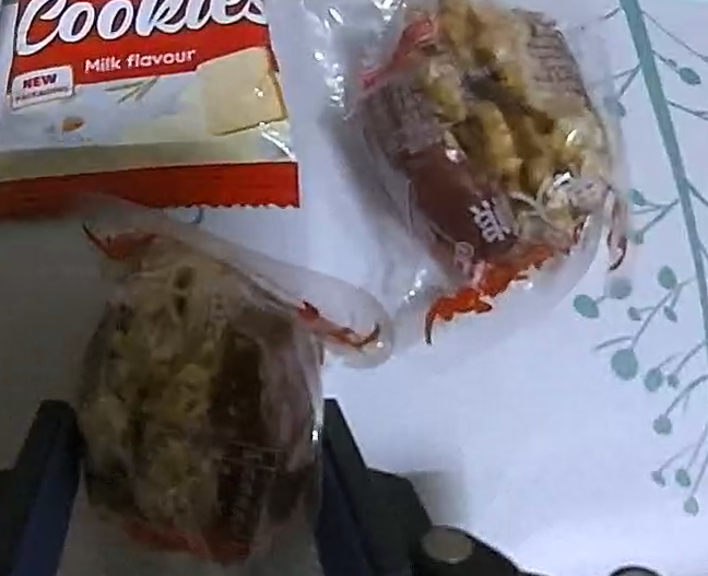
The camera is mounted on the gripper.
Q1. Could you tell me how far apart the point at (386, 208) and the point at (414, 388) really are? Round it.
A1. 0.04 meters

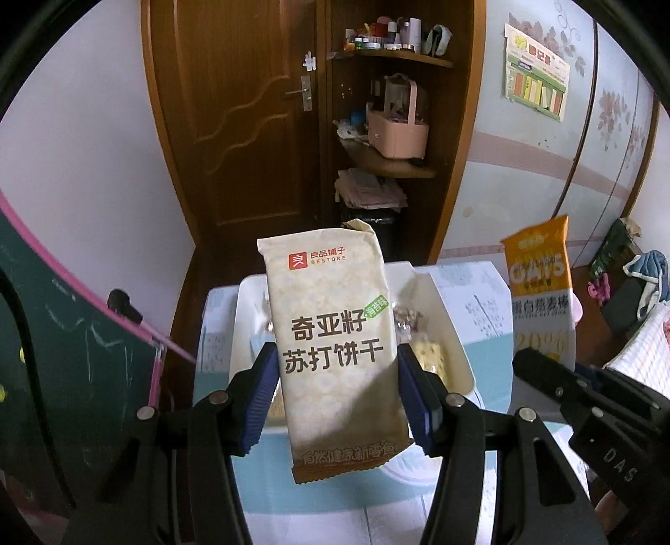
Q2. Could you tell me how far apart the point at (532, 171) and the point at (336, 499) really are? Round it.
A2. 1.22 meters

